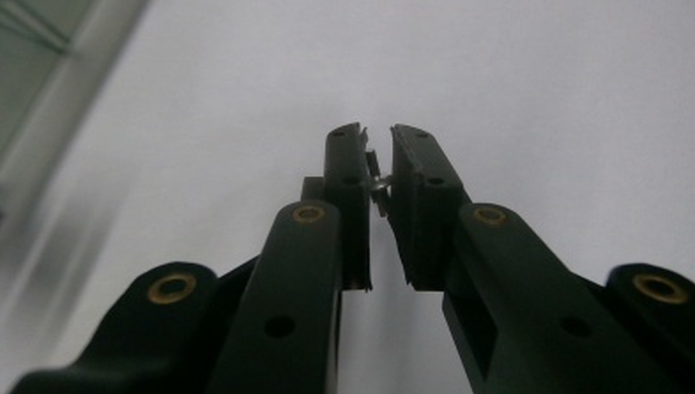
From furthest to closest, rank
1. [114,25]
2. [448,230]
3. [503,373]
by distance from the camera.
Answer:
[114,25] > [448,230] > [503,373]

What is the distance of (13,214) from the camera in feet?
0.393

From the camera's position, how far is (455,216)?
86mm

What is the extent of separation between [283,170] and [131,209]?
5.0 cm

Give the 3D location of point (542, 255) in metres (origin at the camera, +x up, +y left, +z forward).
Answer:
(-0.011, -0.036, 0.069)

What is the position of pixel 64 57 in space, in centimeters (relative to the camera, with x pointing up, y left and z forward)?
(4.5, 9.2, 12.6)

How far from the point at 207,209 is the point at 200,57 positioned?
5.2cm

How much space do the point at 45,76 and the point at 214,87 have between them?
5.3cm

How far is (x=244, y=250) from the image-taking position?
12.6cm

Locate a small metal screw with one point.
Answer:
[379,184]

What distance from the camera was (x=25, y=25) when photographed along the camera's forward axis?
124 mm

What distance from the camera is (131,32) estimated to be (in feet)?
0.422

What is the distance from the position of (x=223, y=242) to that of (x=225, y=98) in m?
0.049

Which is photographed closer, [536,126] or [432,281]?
[432,281]

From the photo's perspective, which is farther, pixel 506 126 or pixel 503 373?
pixel 506 126

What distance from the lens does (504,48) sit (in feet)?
0.474

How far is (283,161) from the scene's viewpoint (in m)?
0.130

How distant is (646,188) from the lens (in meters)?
0.146
